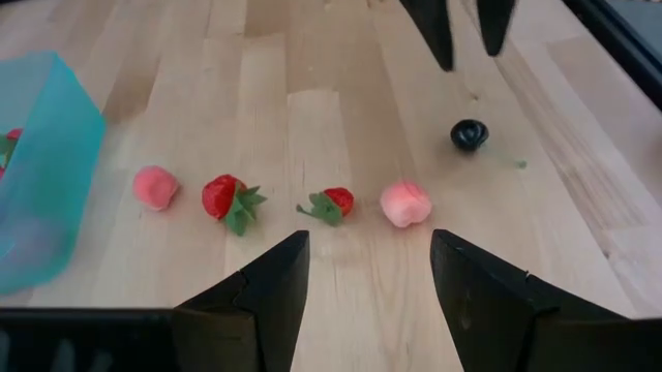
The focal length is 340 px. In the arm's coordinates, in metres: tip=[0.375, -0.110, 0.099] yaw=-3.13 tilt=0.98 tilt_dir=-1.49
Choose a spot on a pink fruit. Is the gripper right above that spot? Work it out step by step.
Pink fruit: pixel (405, 203)
Where the gripper would land: (371, 324)
Error right in the picture: about 0.026 m
Error up in the picture: about 0.064 m
Picture right, in the arm's axes = (cos(yaw), sin(yaw)) = (cos(-3.13), sin(-3.13)) = (-1.000, -0.012)
Picture up, in the arm's axes = (-sin(yaw), cos(yaw)) = (0.012, -1.000)
Move = error right * picture right + error up * picture up = 0.026 * (-1.000, -0.012) + 0.064 * (0.012, -1.000) = (-0.025, -0.064) m
Goal = tip + move = (0.375, -0.110) + (-0.025, -0.064) = (0.350, -0.174) m
Length of the move = sqrt((-0.025)^2 + (-0.064)^2) = 0.069 m
Lined up (within 0.02 m)? 0.069 >= 0.02, so no
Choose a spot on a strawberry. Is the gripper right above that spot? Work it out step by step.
Strawberry: pixel (332, 202)
Where the gripper would land: (371, 324)
Error right in the picture: about -0.019 m
Error up in the picture: about 0.070 m
Picture right, in the arm's axes = (cos(yaw), sin(yaw)) = (cos(-3.13), sin(-3.13)) = (-1.000, -0.012)
Picture up, in the arm's axes = (-sin(yaw), cos(yaw)) = (0.012, -1.000)
Move = error right * picture right + error up * picture up = -0.019 * (-1.000, -0.012) + 0.070 * (0.012, -1.000) = (0.020, -0.070) m
Goal = tip + move = (0.375, -0.110) + (0.020, -0.070) = (0.395, -0.180) m
Length of the move = sqrt(0.020^2 + (-0.070)^2) = 0.073 m
Lined up (within 0.02 m)? 0.073 >= 0.02, so no
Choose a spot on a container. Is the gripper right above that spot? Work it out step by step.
Container: pixel (47, 104)
Where the gripper would land: (371, 324)
Error right in the picture: about -0.230 m
Error up in the picture: about 0.147 m
Picture right, in the arm's axes = (cos(yaw), sin(yaw)) = (cos(-3.13), sin(-3.13)) = (-1.000, -0.012)
Picture up, in the arm's axes = (-sin(yaw), cos(yaw)) = (0.012, -1.000)
Move = error right * picture right + error up * picture up = -0.230 * (-1.000, -0.012) + 0.147 * (0.012, -1.000) = (0.232, -0.144) m
Goal = tip + move = (0.375, -0.110) + (0.232, -0.144) = (0.607, -0.254) m
Length of the move = sqrt(0.232^2 + (-0.144)^2) = 0.273 m
Lined up (within 0.02 m)? 0.273 >= 0.02, so no
